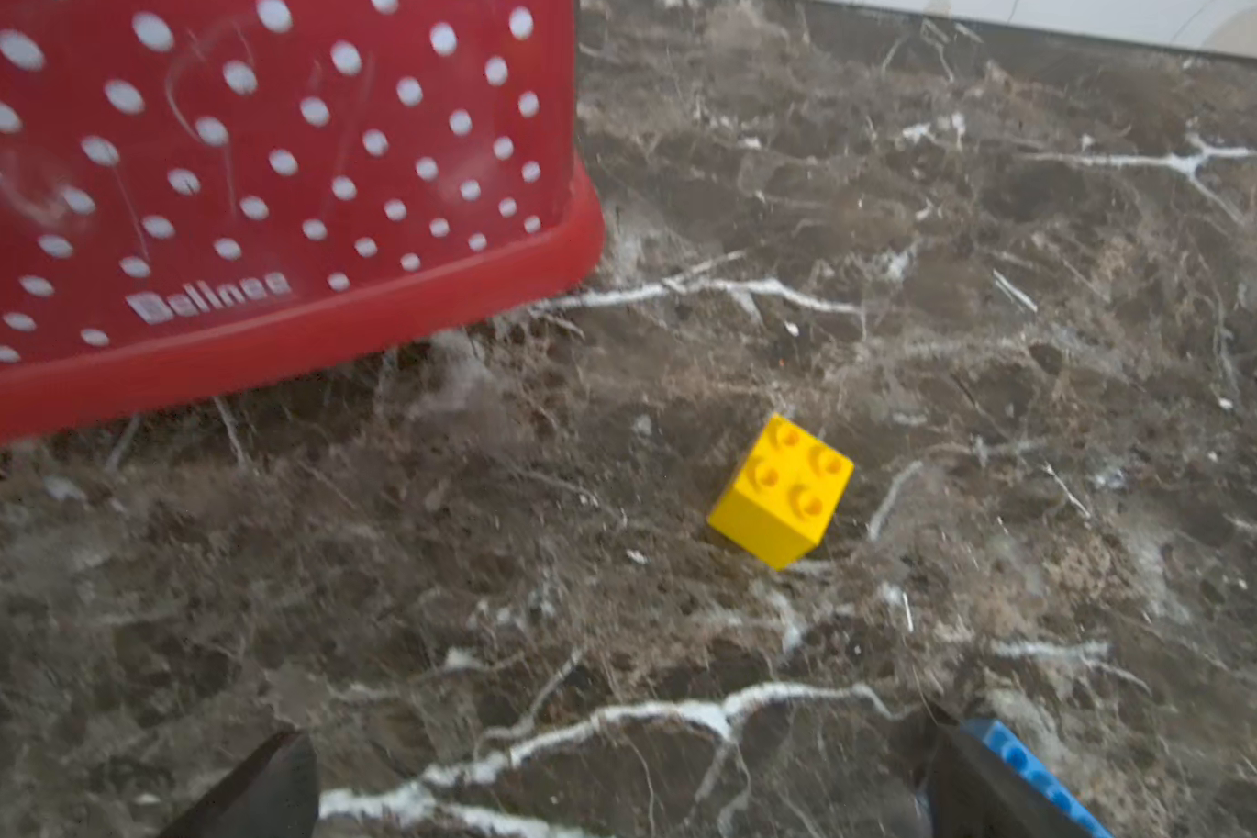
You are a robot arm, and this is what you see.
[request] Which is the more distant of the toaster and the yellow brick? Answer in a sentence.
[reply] The yellow brick sits farther back.
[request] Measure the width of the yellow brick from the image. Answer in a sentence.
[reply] It's about 34mm across.
